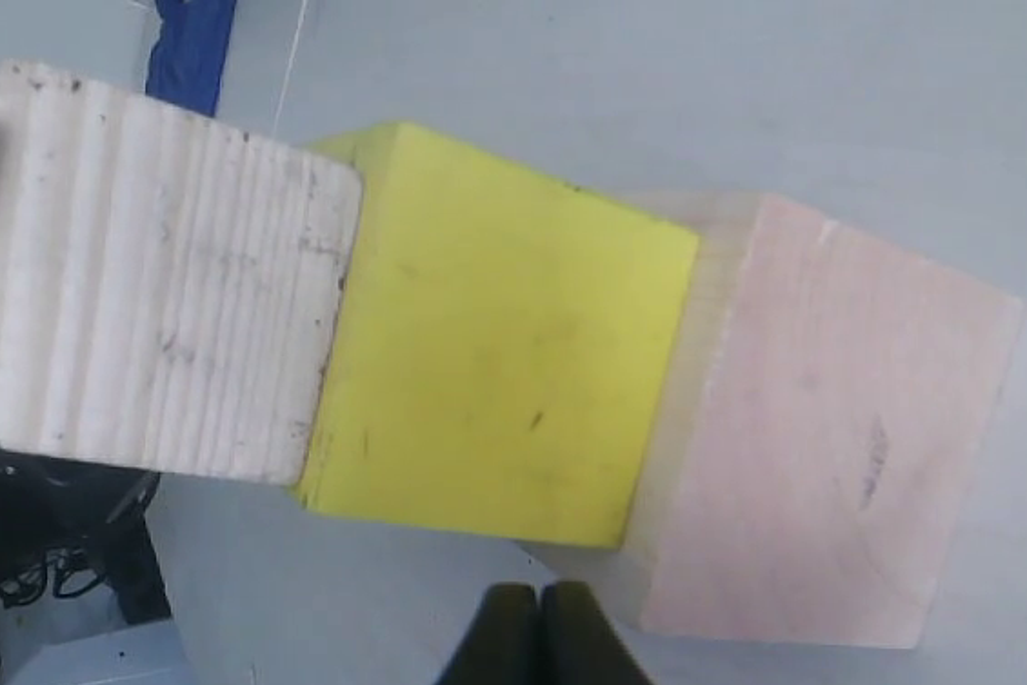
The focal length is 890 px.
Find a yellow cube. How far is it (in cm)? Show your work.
Location: (513, 304)
Opposite edges: (461, 529), (510, 162)
Size in pixels = √((510 − 461)² + (529 − 162)²) = 370 px
Physical size ≈ 5.8 cm
Depth = focal length × physical size / size in pixels = 890 × 5.8 / 370 = 14.0 cm
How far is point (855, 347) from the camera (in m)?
0.165
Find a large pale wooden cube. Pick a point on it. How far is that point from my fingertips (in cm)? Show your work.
Where the fingertips would meet: pixel (538, 652), depth ≈ 12.0 cm
Large pale wooden cube: pixel (840, 364), depth ≈ 16.5 cm
Ahead = object depth − fingertip depth = 16.5 − 12.0 = 4.5 cm
Right of the fingertips ≈ 5.6 cm
Down from the fingertips ≈ -4.0 cm
Straight-line distance = √(ahead² + right² + down²) = √(4.5² + 5.6² + (-4.0)²) = 8.2 cm
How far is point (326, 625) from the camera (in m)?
0.485
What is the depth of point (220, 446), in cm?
12.9
